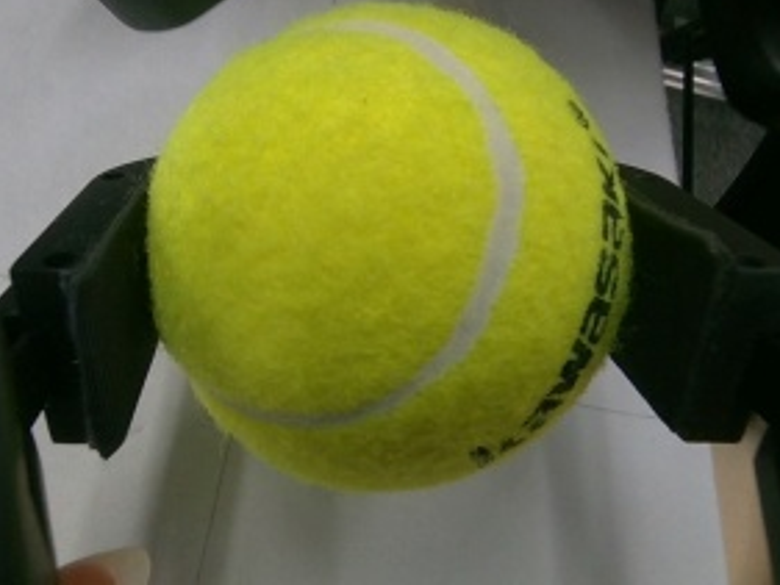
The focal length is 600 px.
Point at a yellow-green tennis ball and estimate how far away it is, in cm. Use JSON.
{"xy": [392, 259], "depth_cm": 6.8}
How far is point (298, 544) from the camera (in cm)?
11.6
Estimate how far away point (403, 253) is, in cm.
6.8
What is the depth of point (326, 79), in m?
0.071
